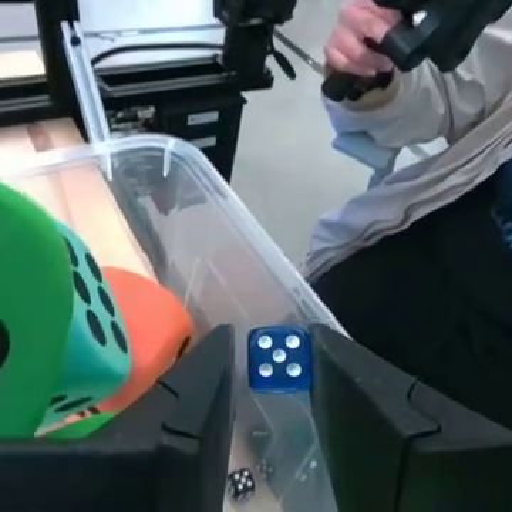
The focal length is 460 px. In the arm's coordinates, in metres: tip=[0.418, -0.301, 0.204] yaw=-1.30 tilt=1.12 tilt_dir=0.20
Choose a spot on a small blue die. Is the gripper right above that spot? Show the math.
Small blue die: at (279, 359)
Where the gripper would land: (274, 340)
Gap right in the image ~ 0.002 m
Gap up in the image ~ -0.006 m
Image right, in the arm's axes = (cos(yaw), sin(yaw)) = (cos(-1.30), sin(-1.30)) = (0.267, -0.964)
Image up, in the arm's axes = (-sin(yaw), cos(yaw)) = (0.964, 0.267)
Move = gap right * image right + gap up * image up = 0.002 * (0.267, -0.964) + (-0.006) * (0.964, 0.267) = (-0.005, -0.004) m
Target = tip + move = (0.418, -0.301) + (-0.005, -0.004) = (0.413, -0.305) m
Distance to move = sqrt((-0.005)**2 + (-0.004)**2) = 0.006 m
Lined up (within 0.02 m)? 0.006 < 0.02, so yes
